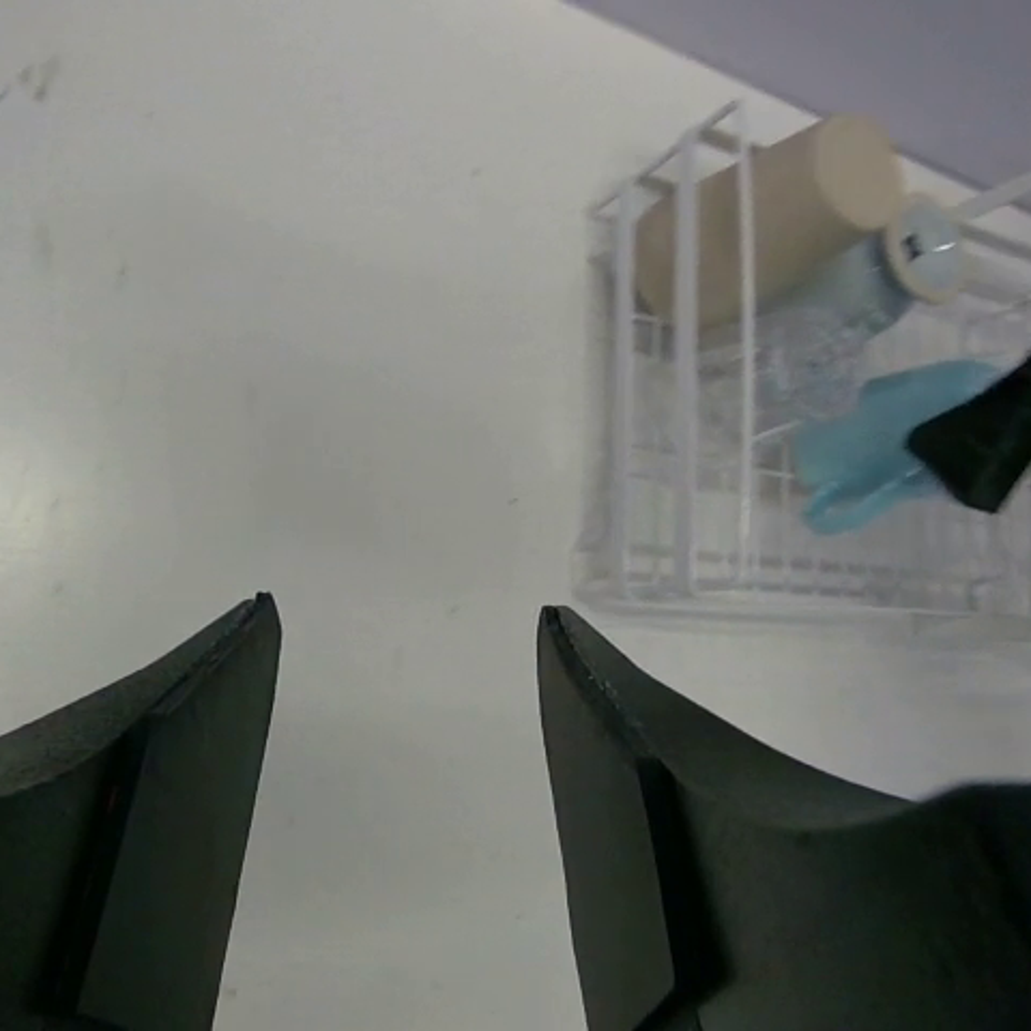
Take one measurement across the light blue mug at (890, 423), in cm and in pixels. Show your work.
Physical size: about 7.3 cm
Opposite edges: (871, 382), (923, 495)
Size in pixels = sqrt((923 - 871)^2 + (495 - 382)^2) = 124 px
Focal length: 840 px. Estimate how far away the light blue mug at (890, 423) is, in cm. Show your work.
Distance from the camera = focal length * physical size / size in pixels = 840 * 7.3 / 124 = 49.5 cm
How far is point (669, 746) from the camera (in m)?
0.085
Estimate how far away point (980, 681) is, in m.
0.674
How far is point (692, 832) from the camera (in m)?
0.063
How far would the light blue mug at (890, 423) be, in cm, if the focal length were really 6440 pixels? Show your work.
Distance from the camera = focal length * physical size / size in pixels = 6440 * 7.3 / 124 = 379.1 cm
